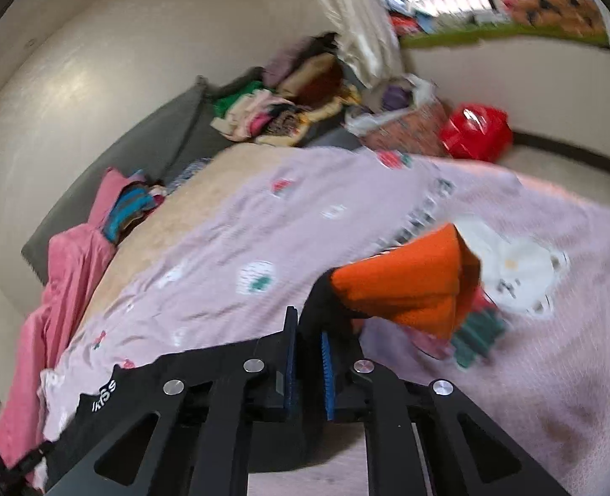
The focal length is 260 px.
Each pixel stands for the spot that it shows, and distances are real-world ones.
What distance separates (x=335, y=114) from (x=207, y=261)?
54.11 inches

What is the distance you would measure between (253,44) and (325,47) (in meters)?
0.795

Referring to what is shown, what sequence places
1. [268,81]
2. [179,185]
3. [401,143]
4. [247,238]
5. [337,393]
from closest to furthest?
[337,393], [247,238], [401,143], [268,81], [179,185]

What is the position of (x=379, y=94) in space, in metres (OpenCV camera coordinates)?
(0.428, -0.885, 1.257)

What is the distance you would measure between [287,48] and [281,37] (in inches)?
27.31

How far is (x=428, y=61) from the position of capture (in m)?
1.125

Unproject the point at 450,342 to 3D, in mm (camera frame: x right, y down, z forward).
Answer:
(106, 69, 158)

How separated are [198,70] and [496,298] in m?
2.388

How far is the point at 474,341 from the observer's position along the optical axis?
0.148 meters

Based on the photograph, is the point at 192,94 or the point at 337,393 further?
the point at 192,94

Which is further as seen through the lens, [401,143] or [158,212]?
[158,212]

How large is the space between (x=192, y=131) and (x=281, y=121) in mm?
771

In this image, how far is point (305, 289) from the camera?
272 mm

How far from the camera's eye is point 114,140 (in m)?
1.555

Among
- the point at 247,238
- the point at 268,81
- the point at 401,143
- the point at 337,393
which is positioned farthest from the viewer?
the point at 268,81

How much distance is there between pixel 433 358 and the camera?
15.7 cm

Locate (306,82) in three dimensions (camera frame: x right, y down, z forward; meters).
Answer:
(0.009, -1.057, 1.404)

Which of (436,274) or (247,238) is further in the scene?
(247,238)

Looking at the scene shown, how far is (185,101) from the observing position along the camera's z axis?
161.5cm

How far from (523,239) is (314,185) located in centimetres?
36.0

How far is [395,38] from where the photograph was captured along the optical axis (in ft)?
3.705

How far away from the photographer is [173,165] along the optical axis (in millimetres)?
1674

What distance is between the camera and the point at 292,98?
4.665 ft
